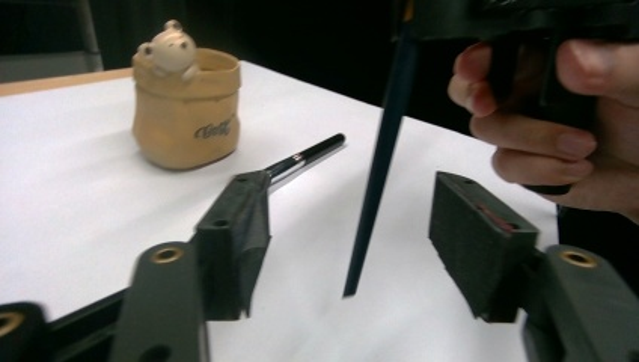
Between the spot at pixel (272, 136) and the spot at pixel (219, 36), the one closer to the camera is the spot at pixel (272, 136).
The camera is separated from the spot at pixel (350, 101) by 46.9 cm.
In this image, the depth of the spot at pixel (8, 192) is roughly 21.2 cm.
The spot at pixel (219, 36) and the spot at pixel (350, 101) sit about 100.8 cm from each other.
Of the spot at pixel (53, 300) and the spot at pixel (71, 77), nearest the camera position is the spot at pixel (53, 300).
